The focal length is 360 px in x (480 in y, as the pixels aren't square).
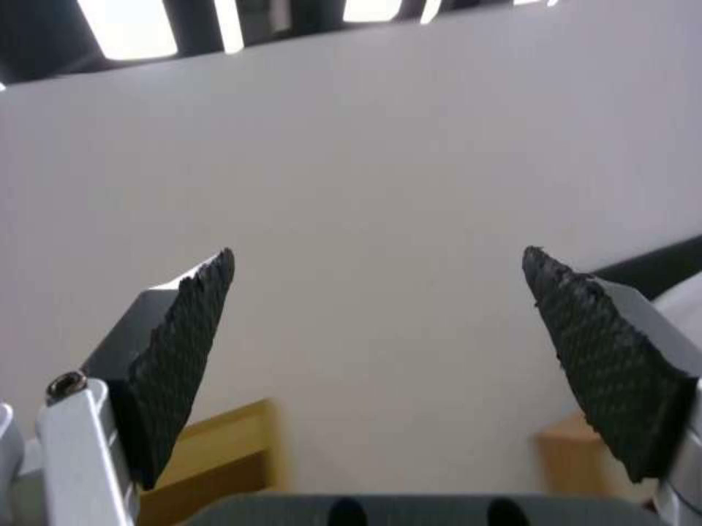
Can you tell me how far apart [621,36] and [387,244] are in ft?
5.675

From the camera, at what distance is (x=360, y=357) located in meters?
1.578

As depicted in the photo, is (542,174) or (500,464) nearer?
(500,464)

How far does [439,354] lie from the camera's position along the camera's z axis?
1.621 meters

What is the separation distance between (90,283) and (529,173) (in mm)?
2118

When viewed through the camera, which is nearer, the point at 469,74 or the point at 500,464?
the point at 500,464

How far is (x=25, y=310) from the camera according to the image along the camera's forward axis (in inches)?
58.58

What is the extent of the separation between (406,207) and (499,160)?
21.35 inches

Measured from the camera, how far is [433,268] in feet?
5.575

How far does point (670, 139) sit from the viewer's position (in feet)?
6.519

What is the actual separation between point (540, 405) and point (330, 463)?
974 millimetres

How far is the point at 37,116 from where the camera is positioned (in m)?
1.610

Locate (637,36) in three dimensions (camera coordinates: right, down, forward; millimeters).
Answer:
(1682, -999, 2086)

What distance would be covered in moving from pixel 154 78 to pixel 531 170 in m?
1.916

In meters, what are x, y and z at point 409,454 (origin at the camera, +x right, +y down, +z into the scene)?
(0.247, 0.608, 1.512)

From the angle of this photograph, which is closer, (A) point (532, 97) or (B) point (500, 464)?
(B) point (500, 464)

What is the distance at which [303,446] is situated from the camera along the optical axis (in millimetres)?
1477

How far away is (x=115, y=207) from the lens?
158.9cm

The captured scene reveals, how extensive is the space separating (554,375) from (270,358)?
4.306 ft

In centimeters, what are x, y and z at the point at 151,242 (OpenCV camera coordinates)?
(-88.7, -7.1, 158.1)

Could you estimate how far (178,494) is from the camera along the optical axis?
3.522ft
